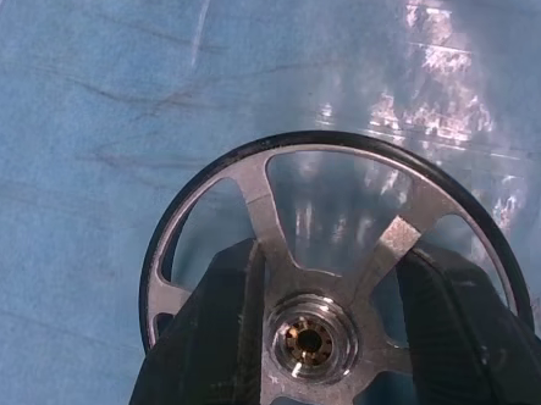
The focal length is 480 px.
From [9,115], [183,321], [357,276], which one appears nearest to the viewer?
[183,321]

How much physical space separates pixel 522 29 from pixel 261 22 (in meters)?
0.071

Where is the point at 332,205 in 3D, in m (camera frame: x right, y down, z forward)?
(0.018, 0.001, 0.138)

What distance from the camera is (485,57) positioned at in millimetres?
128

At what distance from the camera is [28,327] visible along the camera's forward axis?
0.469ft

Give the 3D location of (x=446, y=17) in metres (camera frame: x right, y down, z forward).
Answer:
(0.048, -0.051, 0.132)

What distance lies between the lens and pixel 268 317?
0.330 ft

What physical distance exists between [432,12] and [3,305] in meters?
0.152

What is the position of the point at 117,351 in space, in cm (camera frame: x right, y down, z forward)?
(-4.3, 4.3, 13.7)

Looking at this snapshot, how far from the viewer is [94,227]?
14.3 centimetres

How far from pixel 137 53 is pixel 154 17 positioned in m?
0.012

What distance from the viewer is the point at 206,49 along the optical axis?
5.66 inches

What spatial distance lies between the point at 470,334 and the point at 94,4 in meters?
0.145

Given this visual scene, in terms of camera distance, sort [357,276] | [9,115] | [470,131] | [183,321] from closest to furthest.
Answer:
[183,321] → [357,276] → [470,131] → [9,115]

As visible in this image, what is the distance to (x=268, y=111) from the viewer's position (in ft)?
0.450

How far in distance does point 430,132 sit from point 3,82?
13.3cm

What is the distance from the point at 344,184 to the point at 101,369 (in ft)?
0.285

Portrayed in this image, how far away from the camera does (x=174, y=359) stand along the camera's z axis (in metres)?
0.067

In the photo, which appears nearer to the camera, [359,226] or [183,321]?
[183,321]

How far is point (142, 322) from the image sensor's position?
0.124 meters

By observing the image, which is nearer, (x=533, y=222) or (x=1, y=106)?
(x=533, y=222)

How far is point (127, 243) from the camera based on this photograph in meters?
0.140

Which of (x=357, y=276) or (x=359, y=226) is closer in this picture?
(x=357, y=276)
